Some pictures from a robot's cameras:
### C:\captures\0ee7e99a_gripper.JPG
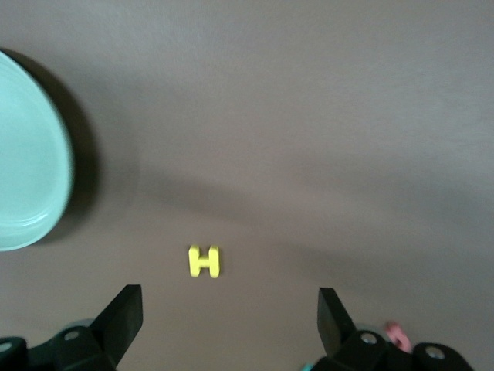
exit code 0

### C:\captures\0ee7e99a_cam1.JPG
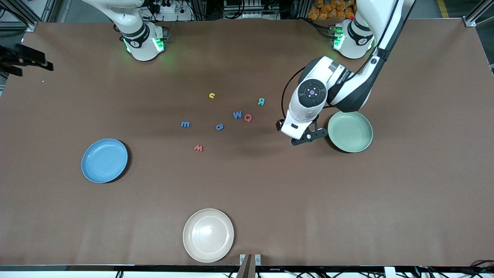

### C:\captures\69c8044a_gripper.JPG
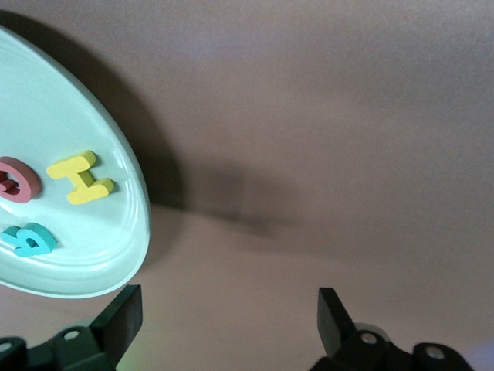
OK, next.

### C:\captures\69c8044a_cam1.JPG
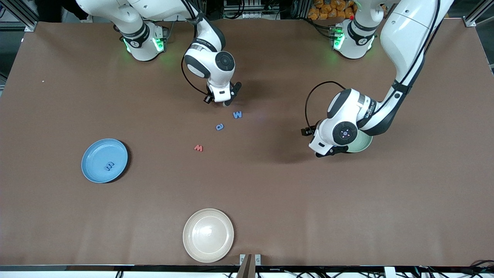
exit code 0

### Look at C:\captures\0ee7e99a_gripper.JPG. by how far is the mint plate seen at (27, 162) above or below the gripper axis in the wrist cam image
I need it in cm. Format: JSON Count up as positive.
{"up_cm": 7.6}

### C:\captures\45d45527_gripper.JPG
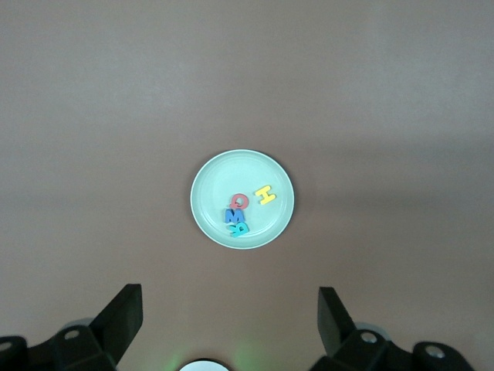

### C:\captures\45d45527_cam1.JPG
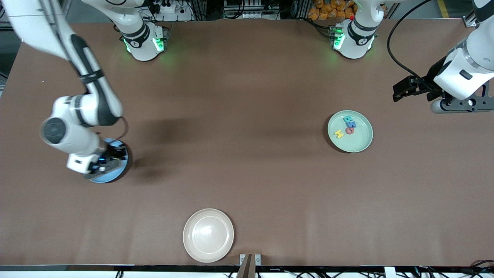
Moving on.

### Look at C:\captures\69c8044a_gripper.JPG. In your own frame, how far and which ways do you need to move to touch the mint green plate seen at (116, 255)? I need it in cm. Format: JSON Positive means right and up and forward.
{"right_cm": -8.8, "up_cm": 0.8, "forward_cm": 5.7}

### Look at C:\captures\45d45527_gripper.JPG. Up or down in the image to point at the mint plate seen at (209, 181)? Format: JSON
{"value": "up"}

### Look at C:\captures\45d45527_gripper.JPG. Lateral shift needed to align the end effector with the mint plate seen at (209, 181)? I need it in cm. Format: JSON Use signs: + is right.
{"right_cm": -6.9}

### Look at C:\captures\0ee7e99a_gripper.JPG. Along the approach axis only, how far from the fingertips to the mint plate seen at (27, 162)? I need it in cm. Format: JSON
{"value_cm": 13.0}

